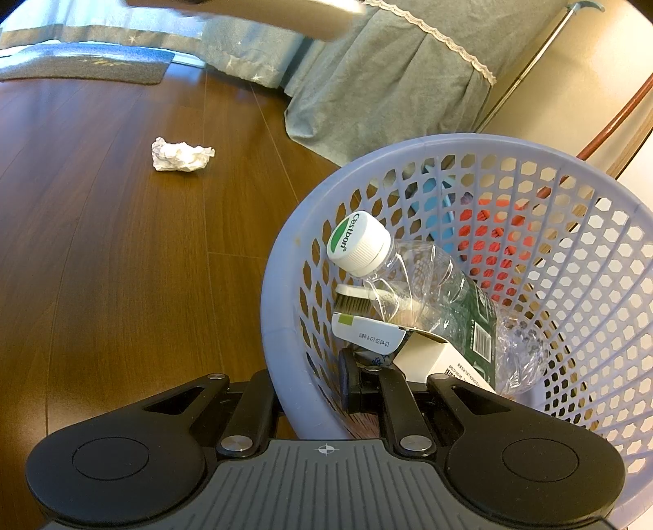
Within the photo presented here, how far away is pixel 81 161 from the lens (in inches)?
10.70

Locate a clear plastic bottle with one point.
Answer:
[412,281]

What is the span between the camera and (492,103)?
553 millimetres

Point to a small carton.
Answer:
(424, 350)

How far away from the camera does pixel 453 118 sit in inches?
21.83

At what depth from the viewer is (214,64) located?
636 mm

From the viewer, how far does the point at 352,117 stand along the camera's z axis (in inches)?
23.03

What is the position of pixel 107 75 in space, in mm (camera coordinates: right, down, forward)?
(-484, -468, 434)

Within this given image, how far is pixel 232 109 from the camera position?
577mm

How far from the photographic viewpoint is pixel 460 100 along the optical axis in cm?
52.2

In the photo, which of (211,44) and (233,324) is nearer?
(233,324)

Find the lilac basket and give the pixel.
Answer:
(281,325)

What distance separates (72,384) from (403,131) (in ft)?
2.198

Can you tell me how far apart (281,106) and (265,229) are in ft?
1.848

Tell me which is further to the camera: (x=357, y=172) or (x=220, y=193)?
(x=220, y=193)

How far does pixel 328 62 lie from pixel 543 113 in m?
0.595

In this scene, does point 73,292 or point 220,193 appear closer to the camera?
point 73,292

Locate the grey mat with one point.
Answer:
[81, 67]

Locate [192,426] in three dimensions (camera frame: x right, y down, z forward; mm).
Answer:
(-30, 32, 60)

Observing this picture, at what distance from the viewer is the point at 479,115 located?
567 mm

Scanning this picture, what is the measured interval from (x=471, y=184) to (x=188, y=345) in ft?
0.818
